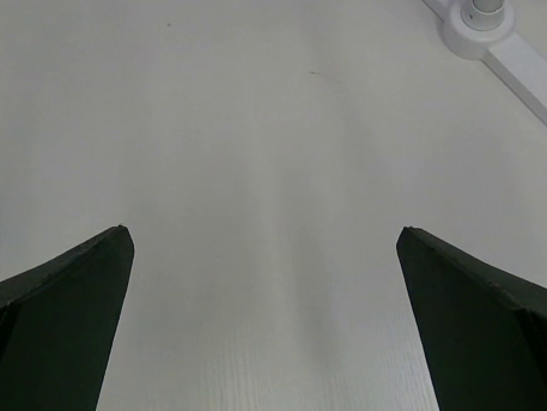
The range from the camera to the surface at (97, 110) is 453 millimetres.
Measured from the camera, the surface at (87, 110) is 454 millimetres away.
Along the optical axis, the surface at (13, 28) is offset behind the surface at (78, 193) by 65 millimetres.
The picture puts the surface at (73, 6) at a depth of 494 millimetres.
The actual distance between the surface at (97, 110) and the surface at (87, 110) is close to 10 millimetres.
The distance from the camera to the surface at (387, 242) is 381 millimetres.
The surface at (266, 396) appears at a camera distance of 363 millimetres.
